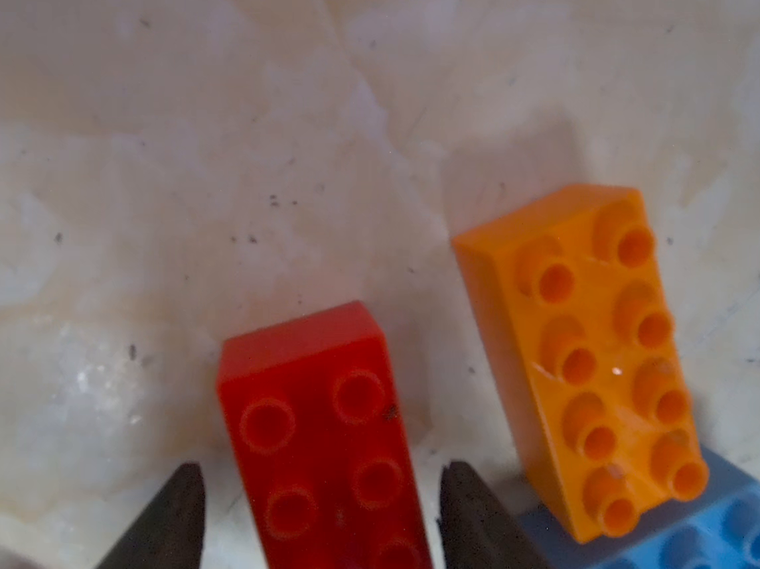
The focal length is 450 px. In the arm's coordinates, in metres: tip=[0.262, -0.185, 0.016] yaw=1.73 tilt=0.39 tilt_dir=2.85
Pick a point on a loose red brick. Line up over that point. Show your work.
Loose red brick: at (314, 427)
Going straight down, the gripper lands at: (318, 487)
Offset right in the picture ≈ -0.003 m
Offset up in the picture ≈ 0.021 m
Picture right, in the arm's axes = (cos(yaw), sin(yaw)) = (cos(1.73), sin(1.73)) = (-0.159, 0.987)
Picture up, in the arm's axes = (-sin(yaw), cos(yaw)) = (-0.987, -0.159)
Move = offset right × picture right + offset up × picture up = -0.003 × (-0.159, 0.987) + 0.021 × (-0.987, -0.159) = (-0.020, -0.006) m
New position = tip + move = (0.262, -0.185) + (-0.020, -0.006) = (0.242, -0.191) m
Distance to move = √((-0.020)² + (-0.006)²) = 0.021 m
Lined up to begin with (within 0.02 m)? 0.021 ≥ 0.02, so no
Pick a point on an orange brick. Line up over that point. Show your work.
Orange brick: at (587, 353)
Going straight down, the gripper lands at: (318, 487)
Offset right in the picture ≈ 0.050 m
Offset up in the picture ≈ 0.030 m
Picture right, in the arm's axes = (cos(yaw), sin(yaw)) = (cos(1.73), sin(1.73)) = (-0.159, 0.987)
Picture up, in the arm's axes = (-sin(yaw), cos(yaw)) = (-0.987, -0.159)
Move = offset right × picture right + offset up × picture up = 0.050 × (-0.159, 0.987) + 0.030 × (-0.987, -0.159) = (-0.038, 0.045) m
New position = tip + move = (0.262, -0.185) + (-0.038, 0.045) = (0.224, -0.140) m
Distance to move = √((-0.038)² + 0.045²) = 0.059 m
Lined up to begin with (within 0.02 m)? 0.059 ≥ 0.02, so no
